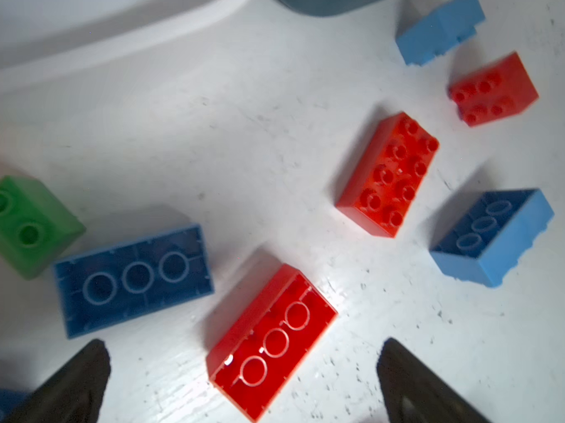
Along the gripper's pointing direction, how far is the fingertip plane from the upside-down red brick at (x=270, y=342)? Close to 3.2 centimeters.
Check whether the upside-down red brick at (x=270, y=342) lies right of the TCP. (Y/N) Y.
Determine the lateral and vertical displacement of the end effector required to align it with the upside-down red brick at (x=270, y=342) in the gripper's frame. It's 1.6 centimeters right and 3.8 centimeters down in the gripper's frame.
